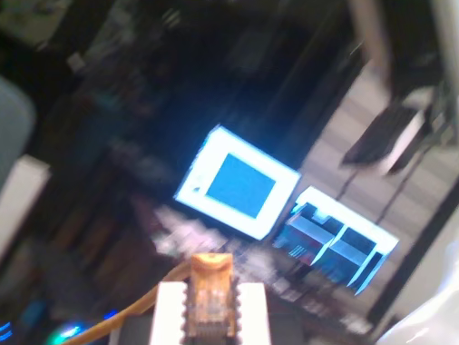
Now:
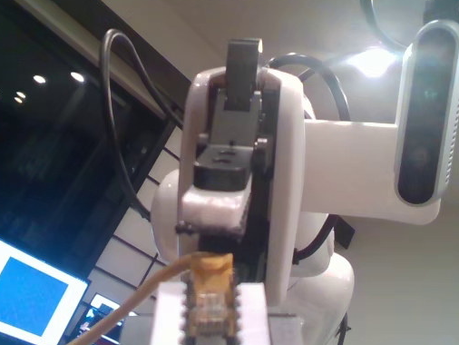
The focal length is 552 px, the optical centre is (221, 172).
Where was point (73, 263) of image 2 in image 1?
[287, 153]
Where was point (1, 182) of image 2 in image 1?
[221, 75]
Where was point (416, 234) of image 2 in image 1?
out of view
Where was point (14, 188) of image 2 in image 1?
[233, 81]
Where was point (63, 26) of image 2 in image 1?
out of view
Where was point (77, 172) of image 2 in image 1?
[290, 64]
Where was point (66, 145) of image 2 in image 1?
[280, 38]
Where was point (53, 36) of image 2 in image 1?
out of view
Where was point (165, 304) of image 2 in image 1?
on the gripper
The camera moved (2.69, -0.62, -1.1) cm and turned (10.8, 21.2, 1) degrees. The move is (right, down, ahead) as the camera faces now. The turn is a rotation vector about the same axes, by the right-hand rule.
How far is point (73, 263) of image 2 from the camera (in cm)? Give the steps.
In image 1: (287, 153)
Lens distortion: small
With the camera's turn undone = (287, 153) rotated by (-10.8, -21.2, -1) degrees = (79, 260)
Shift in x = 79 - 73 = 6 px, too small to triangulate
Estimated depth ~ 315.6 cm
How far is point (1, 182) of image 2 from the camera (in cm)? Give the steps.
In image 1: (221, 75)
Lens distortion: small
With the camera's turn undone = (221, 75) rotated by (-10.8, -21.2, -1) degrees = (7, 180)
Shift in x = 7 - 1 = 6 px, too small to triangulate
Estimated depth ~ 287.7 cm
